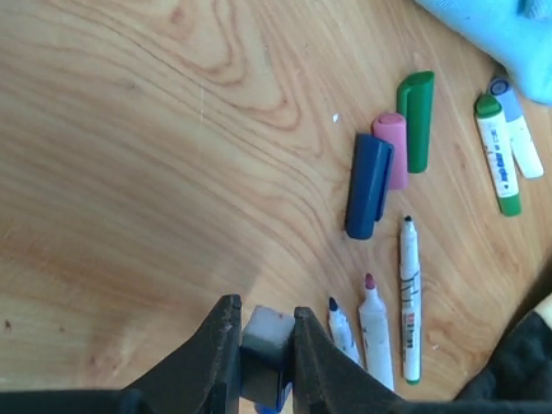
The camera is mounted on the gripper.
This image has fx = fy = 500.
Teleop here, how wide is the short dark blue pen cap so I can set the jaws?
1.6 cm

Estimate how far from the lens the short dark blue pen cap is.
18.7 cm

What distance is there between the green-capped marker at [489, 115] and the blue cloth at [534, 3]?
7.7 cm

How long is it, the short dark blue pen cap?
4.0 cm

